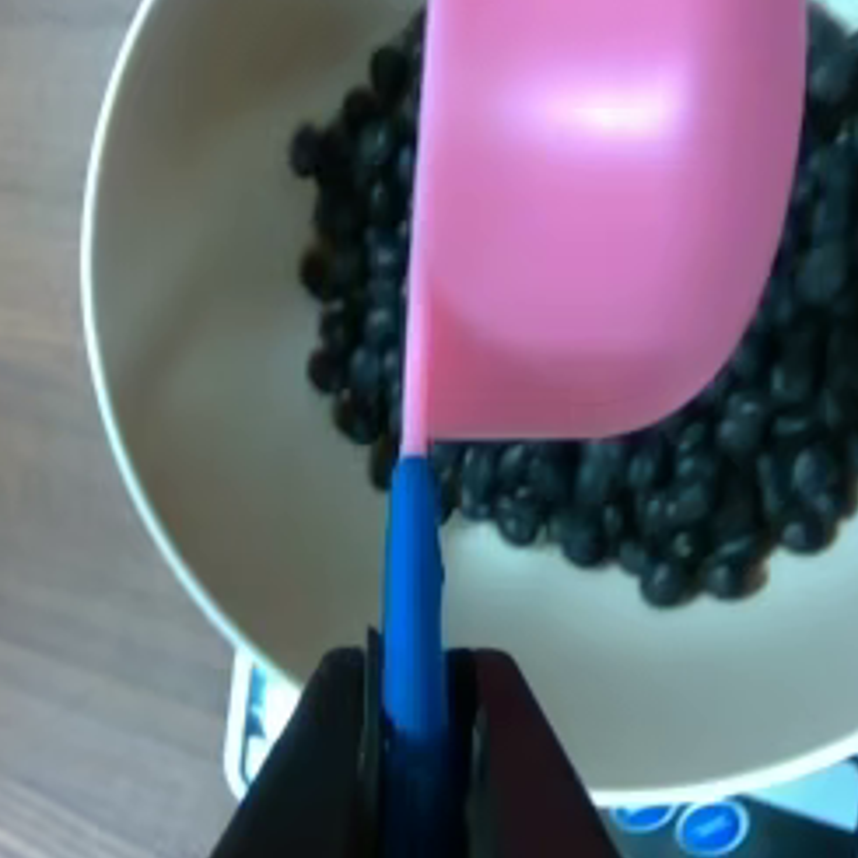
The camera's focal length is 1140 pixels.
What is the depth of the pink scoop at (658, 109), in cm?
10.3
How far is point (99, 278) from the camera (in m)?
0.203
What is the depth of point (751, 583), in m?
0.205
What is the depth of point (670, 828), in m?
0.237
